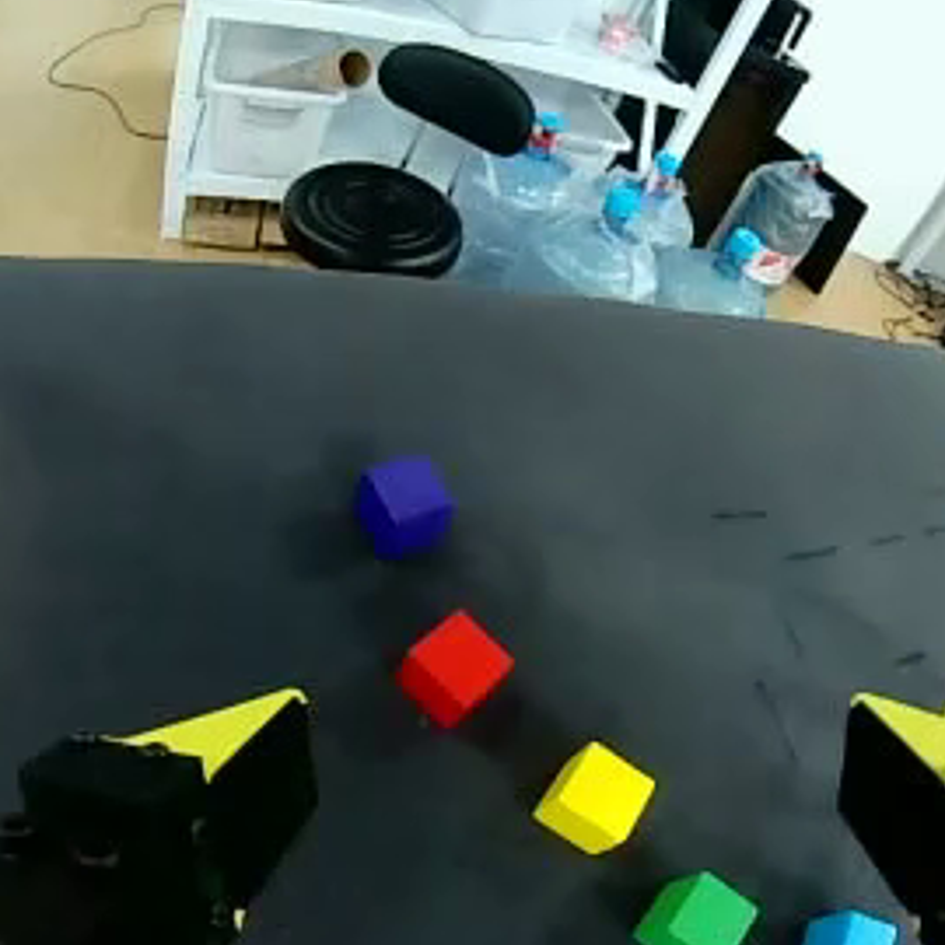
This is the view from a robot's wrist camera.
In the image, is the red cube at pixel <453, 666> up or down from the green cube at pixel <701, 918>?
up
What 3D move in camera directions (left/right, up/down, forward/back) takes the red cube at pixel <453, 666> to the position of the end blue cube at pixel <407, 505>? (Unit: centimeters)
2.5 left, 5.6 up, 4.1 forward
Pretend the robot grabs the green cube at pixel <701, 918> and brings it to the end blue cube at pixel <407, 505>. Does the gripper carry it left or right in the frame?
left
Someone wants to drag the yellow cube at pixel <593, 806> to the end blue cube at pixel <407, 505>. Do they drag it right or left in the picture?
left
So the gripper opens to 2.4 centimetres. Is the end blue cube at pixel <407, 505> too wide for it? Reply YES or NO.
YES
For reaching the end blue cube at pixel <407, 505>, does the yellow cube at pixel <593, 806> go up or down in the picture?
up
